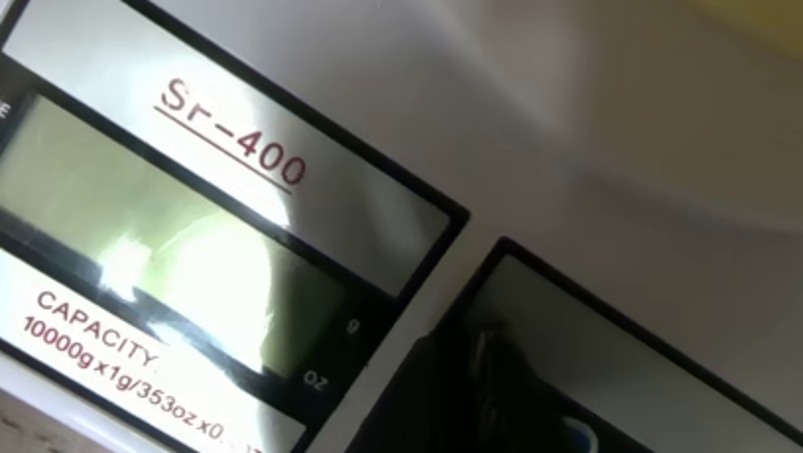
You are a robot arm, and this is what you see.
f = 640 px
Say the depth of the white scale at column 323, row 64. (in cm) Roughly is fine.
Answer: 9
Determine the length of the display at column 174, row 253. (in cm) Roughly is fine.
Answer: 5
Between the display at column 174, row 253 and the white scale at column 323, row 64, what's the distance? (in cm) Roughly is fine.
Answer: 3
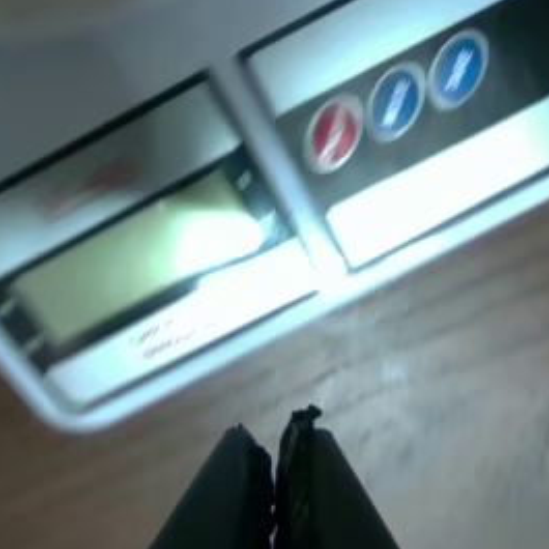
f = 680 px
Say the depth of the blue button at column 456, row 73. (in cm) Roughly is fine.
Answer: 14
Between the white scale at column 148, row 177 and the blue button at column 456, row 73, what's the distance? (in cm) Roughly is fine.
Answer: 7
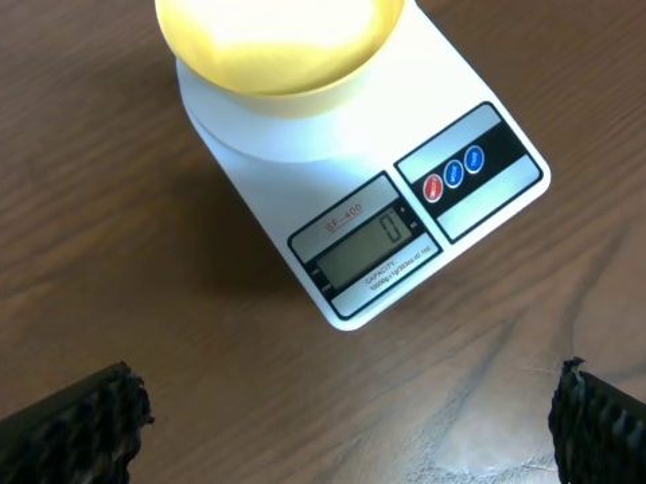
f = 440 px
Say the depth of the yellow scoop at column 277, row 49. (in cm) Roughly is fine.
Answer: 24
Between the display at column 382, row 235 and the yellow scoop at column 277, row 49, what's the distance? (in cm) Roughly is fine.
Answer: 12
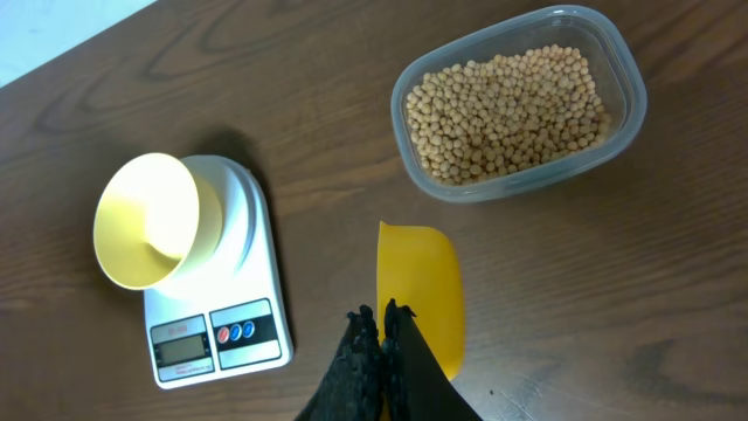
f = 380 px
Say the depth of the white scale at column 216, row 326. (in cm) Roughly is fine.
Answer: 36
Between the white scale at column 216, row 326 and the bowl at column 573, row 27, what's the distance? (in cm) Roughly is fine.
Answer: 39
